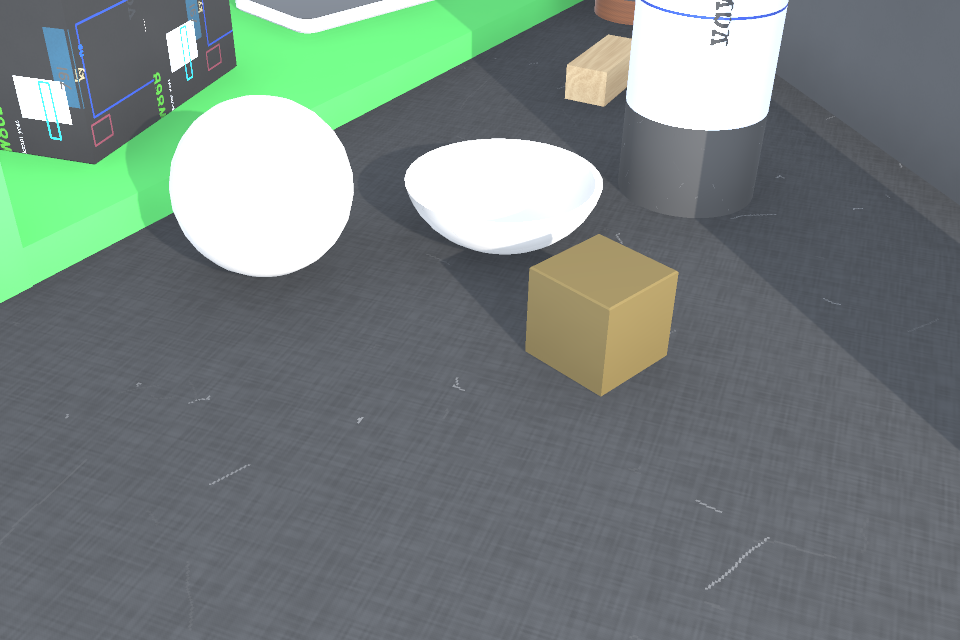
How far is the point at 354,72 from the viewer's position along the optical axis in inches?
20.96

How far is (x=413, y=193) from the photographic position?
1.311 ft

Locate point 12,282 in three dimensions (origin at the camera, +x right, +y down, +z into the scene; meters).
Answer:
(-0.171, -0.014, 0.376)

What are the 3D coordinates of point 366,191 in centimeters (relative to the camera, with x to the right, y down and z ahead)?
(-5.0, -5.7, 45.4)

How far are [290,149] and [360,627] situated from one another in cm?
17.1

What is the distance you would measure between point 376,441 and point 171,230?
0.16 m

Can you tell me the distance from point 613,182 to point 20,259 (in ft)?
0.81

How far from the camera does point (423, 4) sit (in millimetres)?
632

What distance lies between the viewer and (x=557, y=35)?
2.089 ft

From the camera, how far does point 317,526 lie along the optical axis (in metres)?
0.28

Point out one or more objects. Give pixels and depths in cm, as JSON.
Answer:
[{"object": "ball", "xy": [261, 185], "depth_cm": 35.0}]

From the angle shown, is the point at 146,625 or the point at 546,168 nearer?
the point at 146,625

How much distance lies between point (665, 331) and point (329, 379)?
0.11 metres

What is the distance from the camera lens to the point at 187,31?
485mm

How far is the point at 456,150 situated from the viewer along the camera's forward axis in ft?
1.44

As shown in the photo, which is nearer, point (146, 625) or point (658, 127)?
point (146, 625)

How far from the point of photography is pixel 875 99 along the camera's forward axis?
50.1cm

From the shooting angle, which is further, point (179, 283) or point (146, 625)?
point (179, 283)
